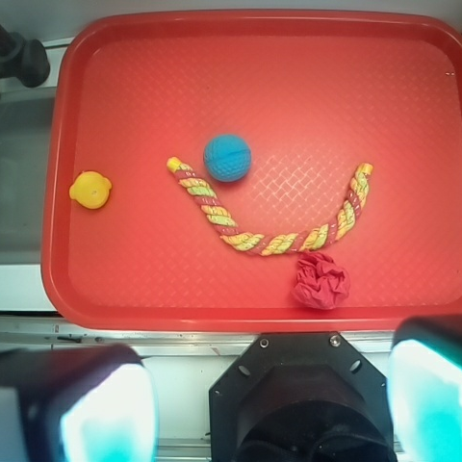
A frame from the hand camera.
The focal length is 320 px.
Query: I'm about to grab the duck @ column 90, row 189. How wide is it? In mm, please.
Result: 31 mm.
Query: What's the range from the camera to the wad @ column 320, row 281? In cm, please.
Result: 24.3 cm.
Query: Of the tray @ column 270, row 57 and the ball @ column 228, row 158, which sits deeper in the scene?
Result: The tray.
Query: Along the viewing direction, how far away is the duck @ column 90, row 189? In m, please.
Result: 0.267 m.
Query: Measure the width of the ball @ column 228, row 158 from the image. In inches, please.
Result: 1.5 in.
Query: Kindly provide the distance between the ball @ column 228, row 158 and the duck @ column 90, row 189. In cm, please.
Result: 12.5 cm.
